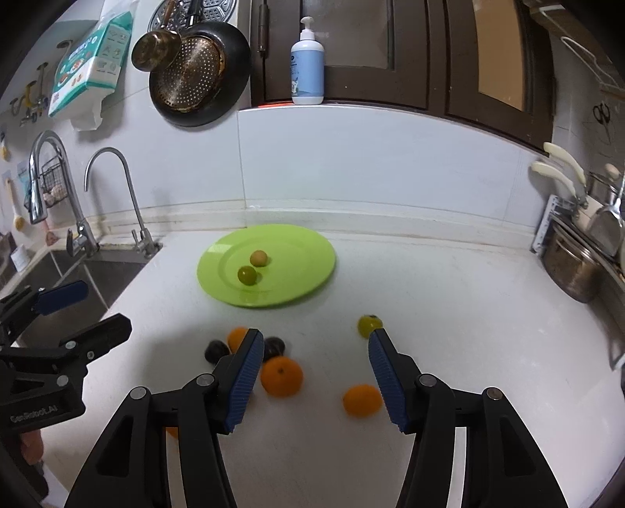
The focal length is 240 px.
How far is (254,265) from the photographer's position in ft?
1.227

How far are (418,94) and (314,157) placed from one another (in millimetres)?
266

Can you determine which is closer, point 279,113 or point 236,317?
point 236,317

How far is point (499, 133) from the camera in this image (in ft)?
1.217

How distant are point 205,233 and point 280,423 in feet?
1.407

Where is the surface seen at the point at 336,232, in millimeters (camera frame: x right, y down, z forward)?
(42, -73, 479)

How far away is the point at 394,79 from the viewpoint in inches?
13.90

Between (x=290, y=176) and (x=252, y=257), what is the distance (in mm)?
179

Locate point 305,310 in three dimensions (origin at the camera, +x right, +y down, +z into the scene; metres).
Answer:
(-0.013, 0.054, 0.311)

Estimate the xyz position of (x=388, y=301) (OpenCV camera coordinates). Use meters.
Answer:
(0.102, 0.046, 0.322)

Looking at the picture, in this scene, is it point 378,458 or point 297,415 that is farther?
point 297,415

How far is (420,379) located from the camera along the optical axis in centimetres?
7.3

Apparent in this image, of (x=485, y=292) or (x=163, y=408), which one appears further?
(x=485, y=292)

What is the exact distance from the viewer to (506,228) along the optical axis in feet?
1.427

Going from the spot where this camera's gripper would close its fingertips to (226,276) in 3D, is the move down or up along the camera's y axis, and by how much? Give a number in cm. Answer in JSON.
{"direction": "up", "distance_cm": 2.4}

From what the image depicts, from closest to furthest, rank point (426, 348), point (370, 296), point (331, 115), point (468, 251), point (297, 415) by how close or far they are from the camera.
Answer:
1. point (297, 415)
2. point (426, 348)
3. point (370, 296)
4. point (331, 115)
5. point (468, 251)

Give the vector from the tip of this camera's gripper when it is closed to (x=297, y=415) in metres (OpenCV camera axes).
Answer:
(-0.018, 0.102, 0.068)

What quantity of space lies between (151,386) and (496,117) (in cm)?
78.1

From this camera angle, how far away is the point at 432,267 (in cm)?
38.8

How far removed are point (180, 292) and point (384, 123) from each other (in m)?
0.444

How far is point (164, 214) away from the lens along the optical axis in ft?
1.604

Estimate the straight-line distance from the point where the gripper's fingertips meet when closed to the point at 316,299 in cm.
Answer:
19.7

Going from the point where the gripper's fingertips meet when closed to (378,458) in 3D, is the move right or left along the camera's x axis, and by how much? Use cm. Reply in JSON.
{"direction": "right", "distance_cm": 5.5}

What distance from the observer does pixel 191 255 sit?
42.0cm

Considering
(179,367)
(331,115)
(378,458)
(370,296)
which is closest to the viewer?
(378,458)

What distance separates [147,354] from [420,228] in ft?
1.704

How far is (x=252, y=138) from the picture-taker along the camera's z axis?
39.4cm
